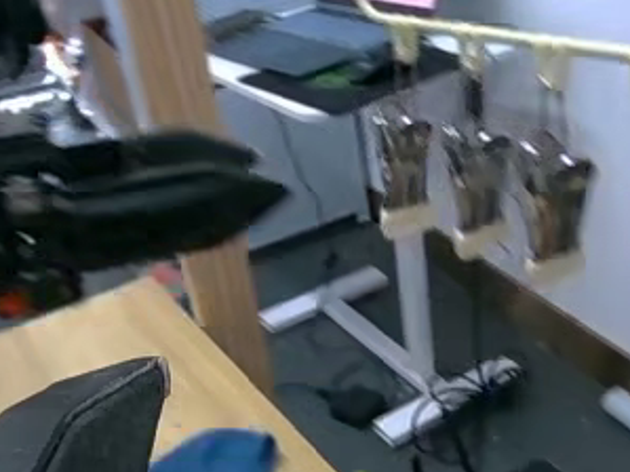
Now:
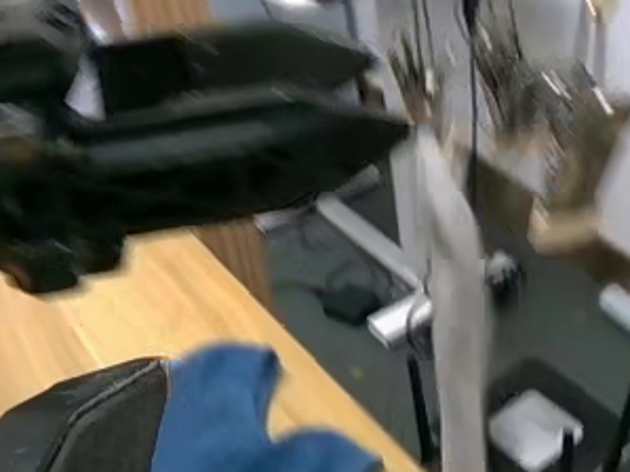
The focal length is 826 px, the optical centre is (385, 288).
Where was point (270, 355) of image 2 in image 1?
[268, 439]
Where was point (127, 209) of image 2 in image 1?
moved
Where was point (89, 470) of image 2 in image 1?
on the gripper
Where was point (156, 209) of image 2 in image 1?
moved
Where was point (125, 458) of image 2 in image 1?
on the gripper
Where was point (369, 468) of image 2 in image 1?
out of view
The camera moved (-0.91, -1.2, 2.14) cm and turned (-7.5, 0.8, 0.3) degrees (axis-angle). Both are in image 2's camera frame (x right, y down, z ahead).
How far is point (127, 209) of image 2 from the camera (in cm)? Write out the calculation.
In image 1: it moved, so can't triangulate
Depth ~ 17.3 cm
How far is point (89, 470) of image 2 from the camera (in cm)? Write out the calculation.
In image 1: it moves with the camera, so can't triangulate
Depth ~ 7.7 cm
